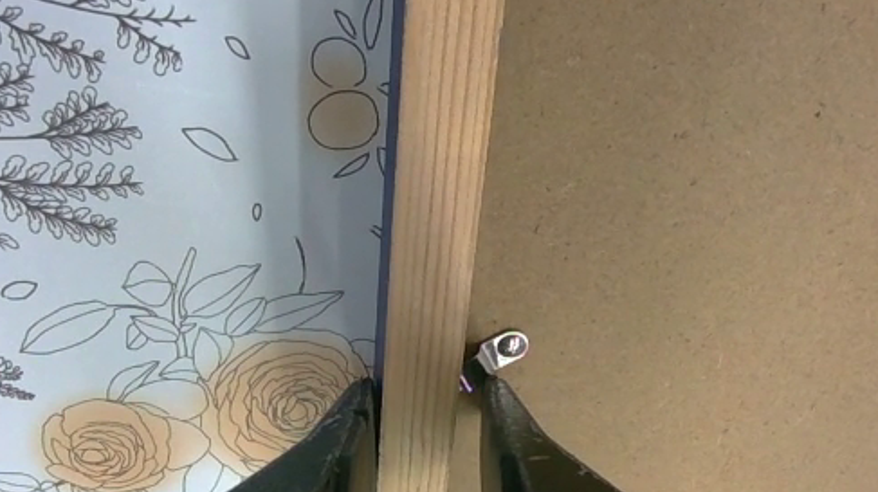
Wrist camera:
From the lens, the small metal clip near (502, 350) is about 15 centimeters away.
Relative to the end effector, the small metal clip near (502, 350) falls on the right.
